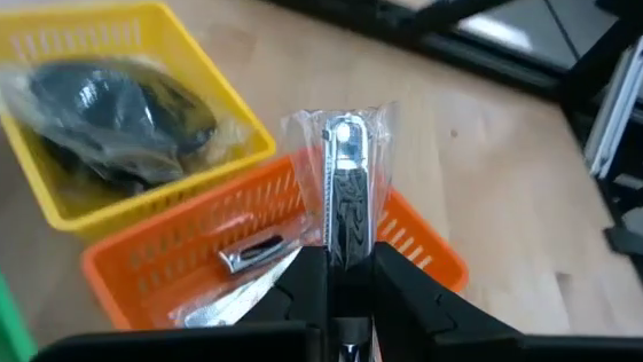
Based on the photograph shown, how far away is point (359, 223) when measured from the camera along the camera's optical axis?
0.099m

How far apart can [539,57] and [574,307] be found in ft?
1.234

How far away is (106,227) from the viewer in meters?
0.164

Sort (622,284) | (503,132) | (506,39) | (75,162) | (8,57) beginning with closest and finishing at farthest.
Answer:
1. (75,162)
2. (8,57)
3. (622,284)
4. (503,132)
5. (506,39)

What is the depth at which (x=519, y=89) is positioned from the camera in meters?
0.482

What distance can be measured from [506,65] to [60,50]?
1.570 feet

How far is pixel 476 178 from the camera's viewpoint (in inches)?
13.55

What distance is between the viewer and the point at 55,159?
176mm

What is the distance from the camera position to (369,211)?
101 millimetres

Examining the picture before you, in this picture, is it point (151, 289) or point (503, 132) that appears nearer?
point (151, 289)

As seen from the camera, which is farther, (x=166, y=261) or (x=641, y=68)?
(x=641, y=68)

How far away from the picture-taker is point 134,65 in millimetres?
220

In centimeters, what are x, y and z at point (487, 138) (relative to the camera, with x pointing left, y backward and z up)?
(-17.4, -39.1, 4.5)

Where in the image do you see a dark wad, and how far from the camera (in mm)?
[118, 104], 190 mm

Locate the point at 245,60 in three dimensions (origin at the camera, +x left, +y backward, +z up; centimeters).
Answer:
(7.1, -34.8, 11.3)

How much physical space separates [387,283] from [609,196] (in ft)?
1.384

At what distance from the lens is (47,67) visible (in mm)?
194

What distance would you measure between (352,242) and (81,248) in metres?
0.175

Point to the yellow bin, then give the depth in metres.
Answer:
[83,32], 0.243 metres
